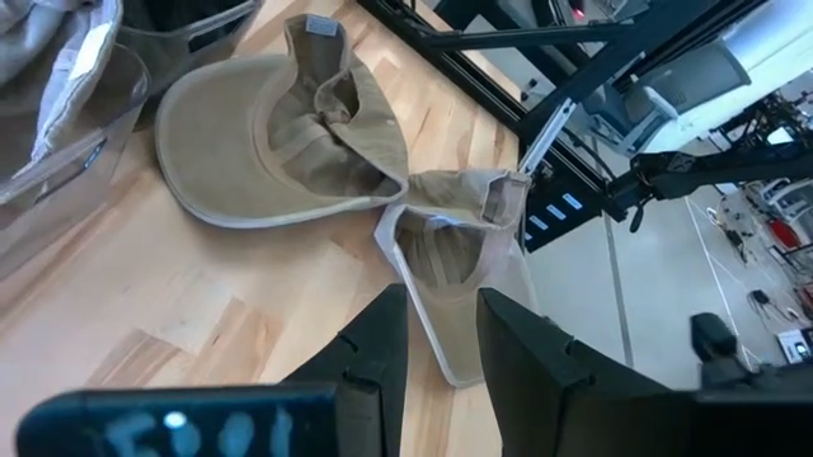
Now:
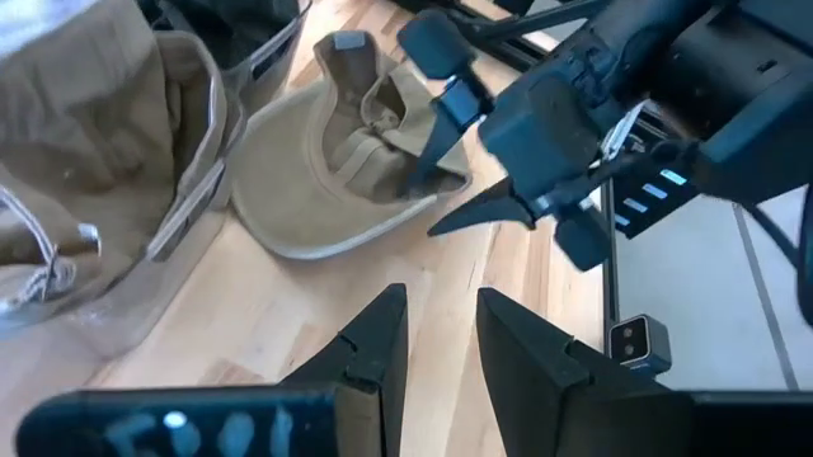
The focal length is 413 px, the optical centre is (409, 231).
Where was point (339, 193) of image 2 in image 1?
[275, 171]
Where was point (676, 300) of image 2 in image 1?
[555, 313]
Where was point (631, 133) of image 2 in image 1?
[544, 158]
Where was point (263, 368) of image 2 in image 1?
[186, 342]
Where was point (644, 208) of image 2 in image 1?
[545, 226]
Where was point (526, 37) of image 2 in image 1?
[464, 53]
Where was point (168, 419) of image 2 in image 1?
on the gripper
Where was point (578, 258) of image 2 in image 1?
moved
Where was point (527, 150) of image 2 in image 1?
moved
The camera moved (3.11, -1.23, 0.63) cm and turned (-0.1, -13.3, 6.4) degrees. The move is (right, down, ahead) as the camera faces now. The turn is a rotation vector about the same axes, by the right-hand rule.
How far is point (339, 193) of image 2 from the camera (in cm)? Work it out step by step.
Same point in image 1: (275, 171)
Lens distortion: small
Without the rotation = (275, 171) rotated by (0.1, 13.3, -6.4) degrees = (370, 183)
Parallax in x = 370 - 339 = 31 px
Pixels from centre = 370 - 409 = -39 px
Depth = (focal length * move right - pixels from centre * move ahead) / parallax = (413 * 3.11 - (-39) * 0.63) / 31 = (1284.43 - (-24.57)) / 31 = 1309 / 31 = 42.2 cm
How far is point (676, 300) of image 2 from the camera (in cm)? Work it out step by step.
Same point in image 1: (555, 313)
Lens distortion: small
Without the rotation = (555, 313) rotated by (0.1, 13.3, -6.4) degrees = (684, 298)
Parallax in x = 684 - 676 = 8 px, too small to triangulate
Depth by eye: about 186.9 cm
